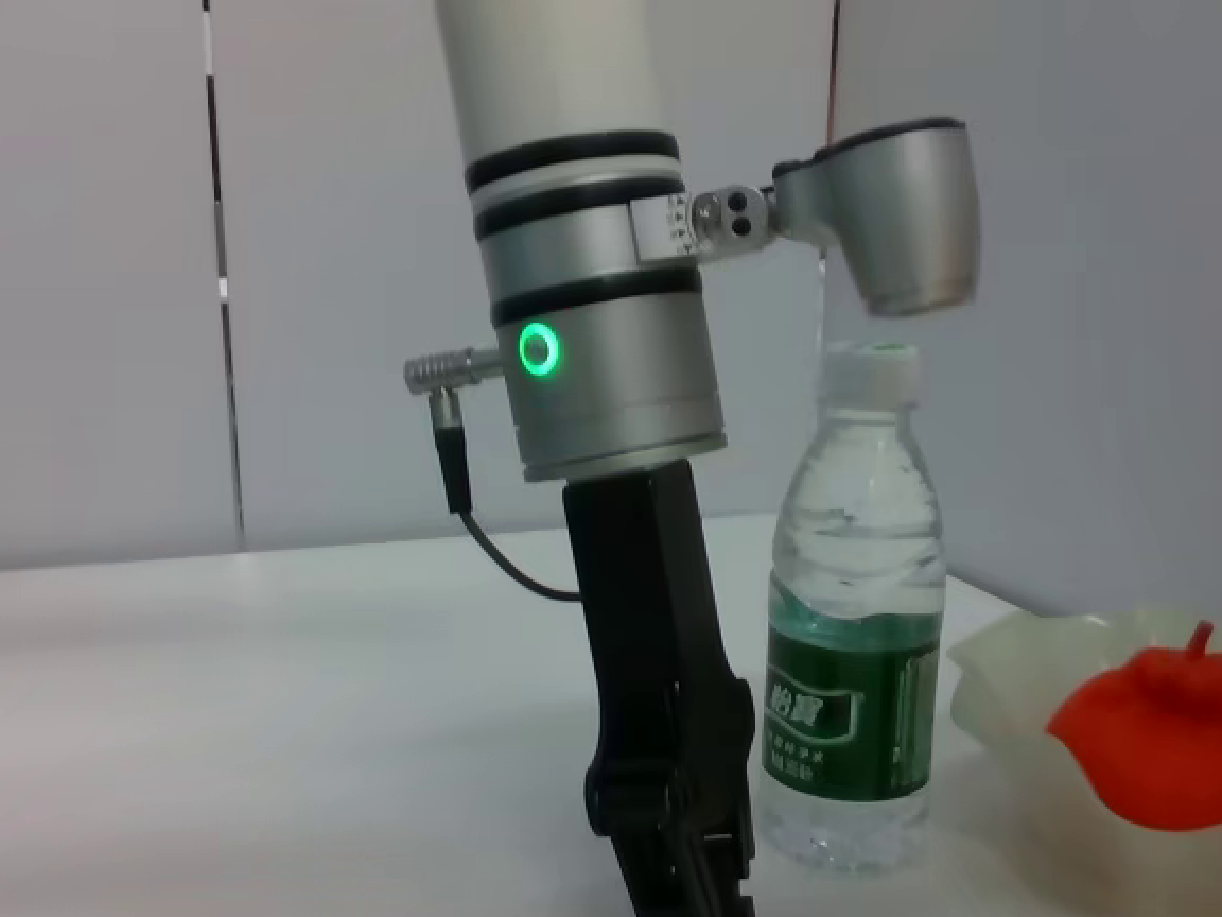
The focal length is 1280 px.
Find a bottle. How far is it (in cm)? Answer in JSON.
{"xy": [858, 574], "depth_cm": 41.4}
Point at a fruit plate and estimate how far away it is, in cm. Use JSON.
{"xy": [1023, 667], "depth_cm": 51.1}
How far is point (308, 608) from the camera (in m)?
0.699
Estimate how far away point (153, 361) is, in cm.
77.0
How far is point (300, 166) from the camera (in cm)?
77.3
